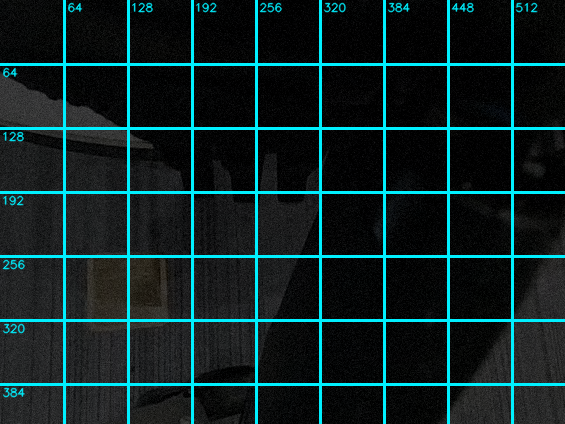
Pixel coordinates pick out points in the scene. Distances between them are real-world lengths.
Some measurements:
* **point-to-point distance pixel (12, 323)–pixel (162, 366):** 23.7 cm
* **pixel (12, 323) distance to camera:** 56.3 cm
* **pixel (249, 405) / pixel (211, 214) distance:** 59.6 cm
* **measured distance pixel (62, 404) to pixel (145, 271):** 23.2 cm
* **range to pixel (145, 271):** 61.9 cm
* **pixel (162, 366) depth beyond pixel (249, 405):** 49.1 cm
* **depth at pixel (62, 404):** 54.4 cm
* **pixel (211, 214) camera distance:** 67.2 cm
